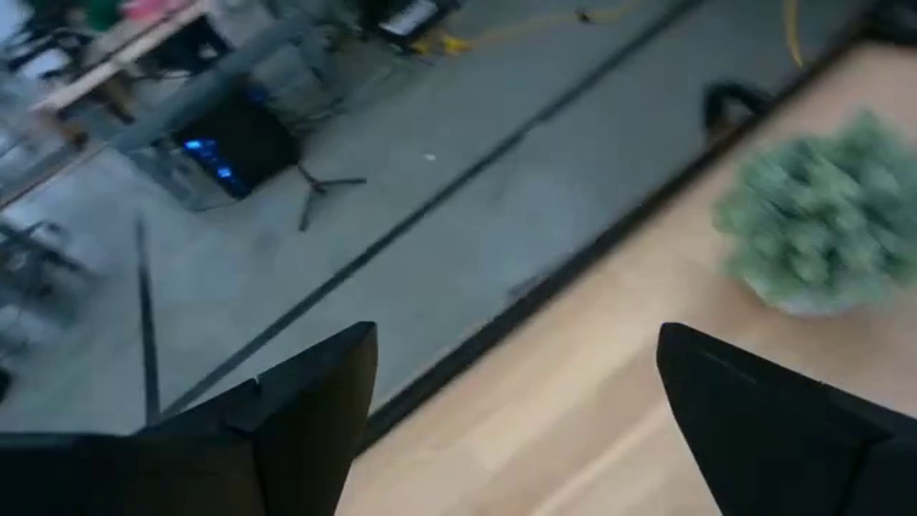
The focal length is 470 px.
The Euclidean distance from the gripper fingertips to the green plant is 12.3 inches.
